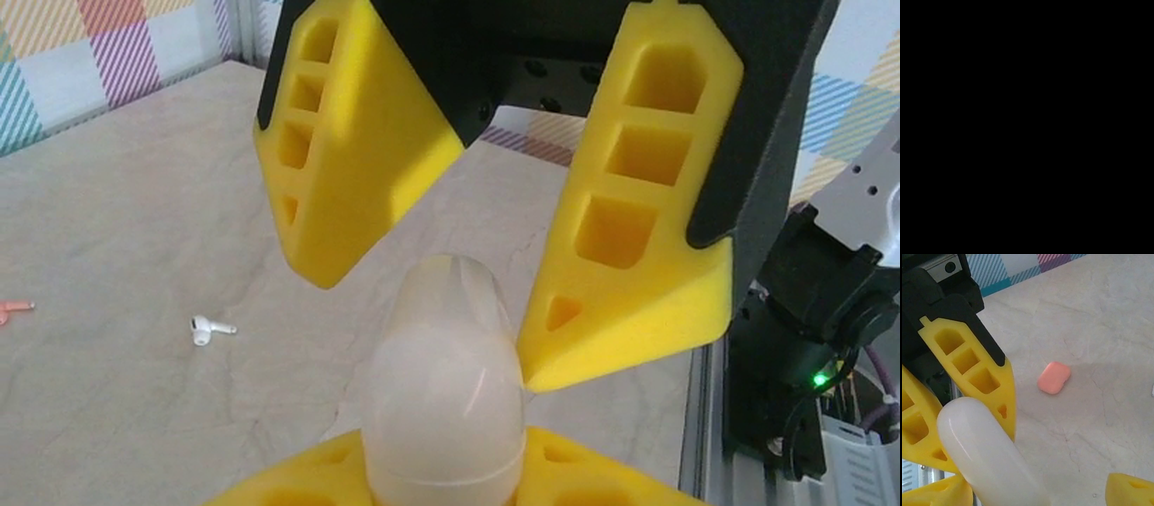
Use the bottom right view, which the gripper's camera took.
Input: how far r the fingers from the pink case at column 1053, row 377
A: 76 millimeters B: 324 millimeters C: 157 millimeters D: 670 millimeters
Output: B
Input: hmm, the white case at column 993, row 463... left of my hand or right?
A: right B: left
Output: B
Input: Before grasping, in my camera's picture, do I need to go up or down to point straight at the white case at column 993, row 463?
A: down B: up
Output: B
